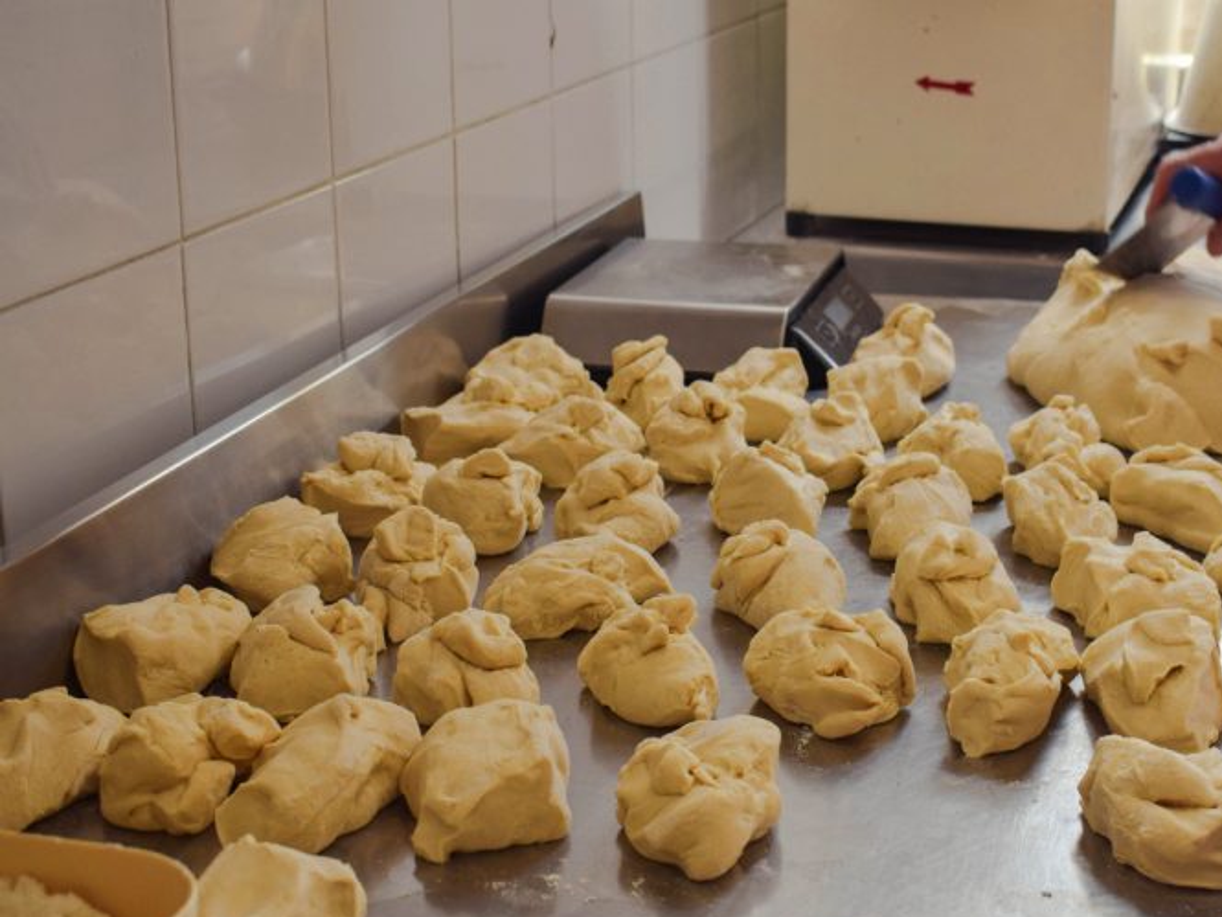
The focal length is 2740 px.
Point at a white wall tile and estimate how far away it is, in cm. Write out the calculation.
Position in the image: (261, 304)
Endpoints: (206, 427), (320, 190)
Size in pixels = √((320 − 206)² + (427 − 190)²) = 263 px
True size ≈ 17.0 cm
Distance = focal length × true size / size in pixels = 2740 × 17.0 / 263 = 177.1 cm
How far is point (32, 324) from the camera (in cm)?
155.8
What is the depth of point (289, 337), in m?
1.813
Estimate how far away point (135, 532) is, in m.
1.601
